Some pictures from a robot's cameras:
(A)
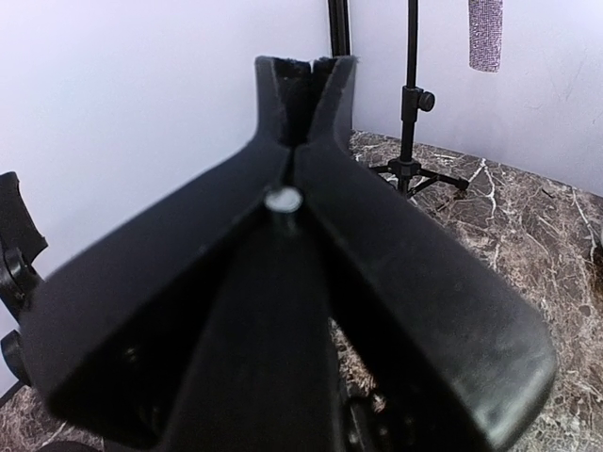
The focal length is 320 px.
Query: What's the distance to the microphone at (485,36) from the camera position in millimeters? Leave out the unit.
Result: 260
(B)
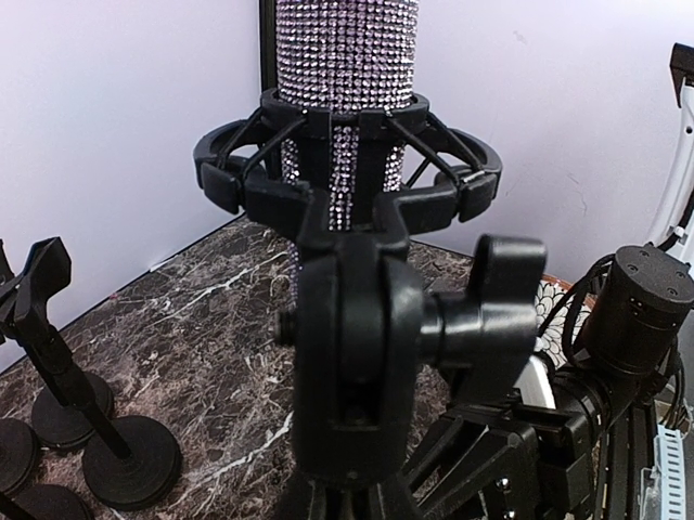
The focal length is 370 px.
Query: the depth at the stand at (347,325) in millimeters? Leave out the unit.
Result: 47
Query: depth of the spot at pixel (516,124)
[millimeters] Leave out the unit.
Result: 557
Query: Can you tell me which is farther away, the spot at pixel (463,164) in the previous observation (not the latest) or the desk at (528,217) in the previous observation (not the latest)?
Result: spot at pixel (463,164) in the previous observation (not the latest)
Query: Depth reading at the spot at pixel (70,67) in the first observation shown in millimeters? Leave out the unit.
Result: 232
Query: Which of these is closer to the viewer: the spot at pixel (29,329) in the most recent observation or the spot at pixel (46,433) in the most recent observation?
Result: spot at pixel (29,329) in the most recent observation
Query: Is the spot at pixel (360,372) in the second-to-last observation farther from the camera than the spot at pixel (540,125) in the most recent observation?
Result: no
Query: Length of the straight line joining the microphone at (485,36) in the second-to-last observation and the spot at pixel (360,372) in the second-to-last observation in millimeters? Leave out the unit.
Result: 353
